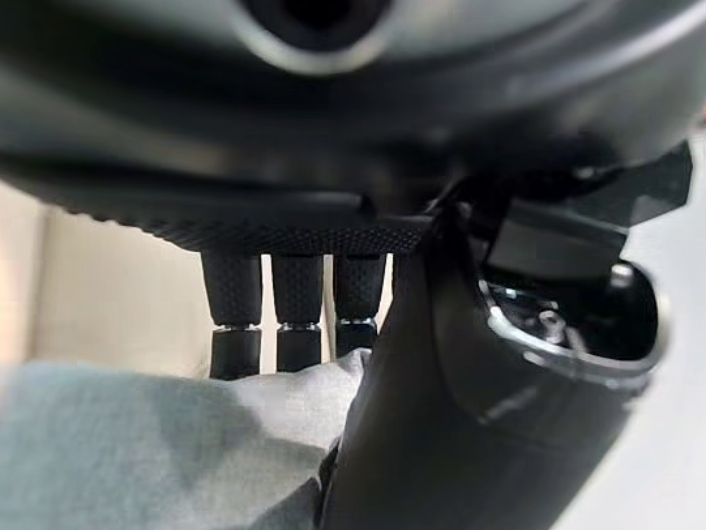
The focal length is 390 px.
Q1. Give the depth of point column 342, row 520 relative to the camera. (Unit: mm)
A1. 84

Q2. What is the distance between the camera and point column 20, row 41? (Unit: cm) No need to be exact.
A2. 5

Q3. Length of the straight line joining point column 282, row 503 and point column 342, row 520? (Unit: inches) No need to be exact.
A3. 1

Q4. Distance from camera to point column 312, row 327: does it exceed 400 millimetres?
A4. No

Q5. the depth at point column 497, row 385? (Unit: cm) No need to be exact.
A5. 6

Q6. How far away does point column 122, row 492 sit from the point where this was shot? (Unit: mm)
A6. 94

